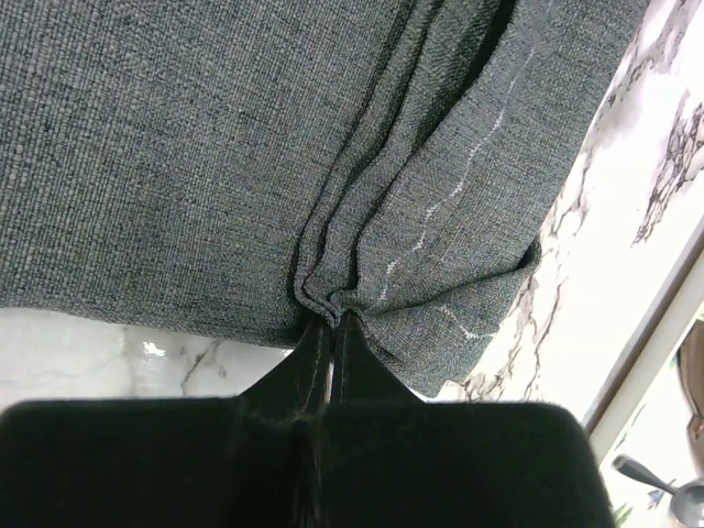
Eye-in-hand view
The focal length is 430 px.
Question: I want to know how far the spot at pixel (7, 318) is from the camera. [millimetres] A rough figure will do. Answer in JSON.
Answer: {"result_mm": 116}

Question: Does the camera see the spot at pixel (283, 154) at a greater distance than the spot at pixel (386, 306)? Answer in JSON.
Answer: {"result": false}

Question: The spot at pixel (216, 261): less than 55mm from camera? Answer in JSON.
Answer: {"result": false}

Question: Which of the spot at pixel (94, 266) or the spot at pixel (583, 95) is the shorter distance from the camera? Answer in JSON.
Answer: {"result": "spot at pixel (94, 266)"}

